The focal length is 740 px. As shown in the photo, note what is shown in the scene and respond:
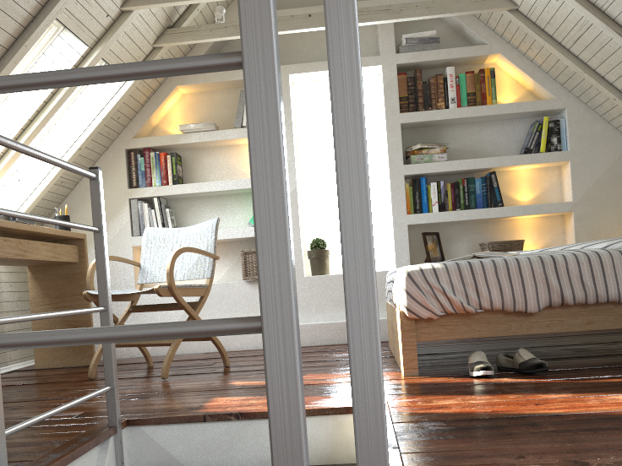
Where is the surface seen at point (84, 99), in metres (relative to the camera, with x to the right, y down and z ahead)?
(-1.36, -0.80, 4.52)

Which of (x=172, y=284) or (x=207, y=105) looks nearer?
(x=172, y=284)

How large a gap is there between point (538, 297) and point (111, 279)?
3005 millimetres

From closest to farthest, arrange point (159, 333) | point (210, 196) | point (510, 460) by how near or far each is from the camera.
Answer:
point (159, 333)
point (510, 460)
point (210, 196)

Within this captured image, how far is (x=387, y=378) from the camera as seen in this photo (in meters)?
2.96

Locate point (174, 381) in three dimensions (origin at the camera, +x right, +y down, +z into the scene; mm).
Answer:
(-632, 686, 3378)

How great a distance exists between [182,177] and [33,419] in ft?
11.6

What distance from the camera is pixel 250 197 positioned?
5.12 metres

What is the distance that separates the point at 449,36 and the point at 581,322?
8.87 feet

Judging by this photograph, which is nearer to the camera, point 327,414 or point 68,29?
point 327,414

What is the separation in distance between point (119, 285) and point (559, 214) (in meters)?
2.96

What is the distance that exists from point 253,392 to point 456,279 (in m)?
0.92

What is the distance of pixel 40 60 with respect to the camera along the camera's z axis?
12.8 feet

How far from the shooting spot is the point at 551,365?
9.96 ft

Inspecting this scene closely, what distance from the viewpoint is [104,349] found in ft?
7.58

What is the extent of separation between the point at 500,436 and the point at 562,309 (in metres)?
1.32

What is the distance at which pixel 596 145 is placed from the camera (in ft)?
15.8

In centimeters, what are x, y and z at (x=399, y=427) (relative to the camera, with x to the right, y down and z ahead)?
(24, 53, 200)

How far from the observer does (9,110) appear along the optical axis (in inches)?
153

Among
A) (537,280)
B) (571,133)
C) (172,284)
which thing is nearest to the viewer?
(537,280)

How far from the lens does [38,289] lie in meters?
4.47

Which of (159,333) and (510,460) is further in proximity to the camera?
(510,460)

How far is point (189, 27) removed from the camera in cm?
446
